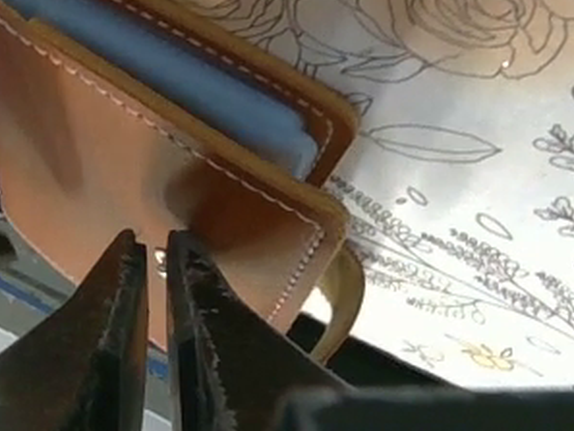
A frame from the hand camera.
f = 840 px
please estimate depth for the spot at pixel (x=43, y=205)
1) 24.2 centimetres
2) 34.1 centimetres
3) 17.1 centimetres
3)
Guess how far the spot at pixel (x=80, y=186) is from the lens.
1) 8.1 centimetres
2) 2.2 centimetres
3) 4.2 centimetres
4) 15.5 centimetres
4)
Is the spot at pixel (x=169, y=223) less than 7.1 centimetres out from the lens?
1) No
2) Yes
1)
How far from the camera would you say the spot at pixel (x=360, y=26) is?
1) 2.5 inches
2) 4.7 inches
2)
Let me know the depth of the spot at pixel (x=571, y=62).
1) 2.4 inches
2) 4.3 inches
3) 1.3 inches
2)
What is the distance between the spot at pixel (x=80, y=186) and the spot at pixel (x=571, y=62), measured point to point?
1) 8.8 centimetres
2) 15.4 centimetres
1)
